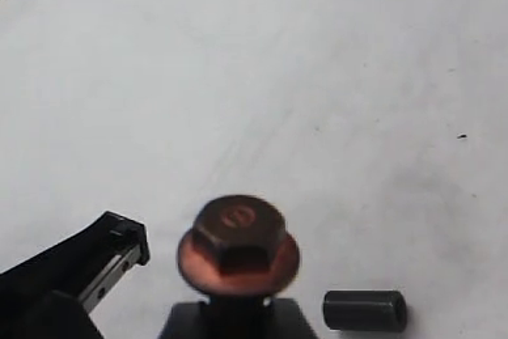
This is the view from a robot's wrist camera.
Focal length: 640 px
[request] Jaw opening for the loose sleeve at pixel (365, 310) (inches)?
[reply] Looks like 0.7 inches.
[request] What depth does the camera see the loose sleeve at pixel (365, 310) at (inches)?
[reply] Roughly 11.0 inches from the viewpoint.
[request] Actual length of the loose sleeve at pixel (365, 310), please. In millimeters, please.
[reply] It's about 37 millimeters long.
